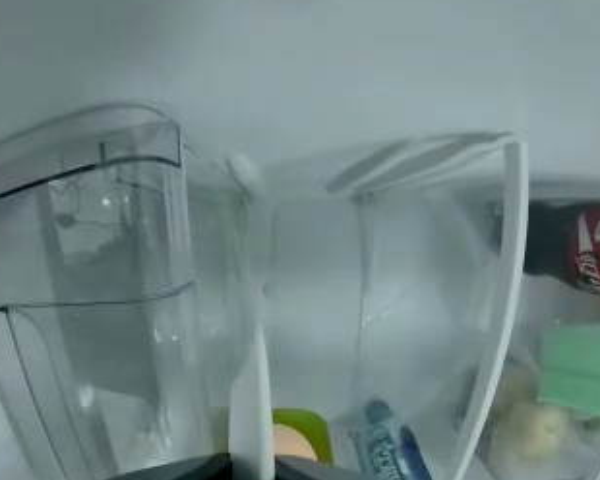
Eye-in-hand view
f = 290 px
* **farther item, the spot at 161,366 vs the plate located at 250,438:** spot at 161,366
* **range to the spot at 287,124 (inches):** 6
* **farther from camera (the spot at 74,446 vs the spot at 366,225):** spot at 366,225
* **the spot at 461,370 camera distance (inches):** 18
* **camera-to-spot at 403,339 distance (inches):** 17
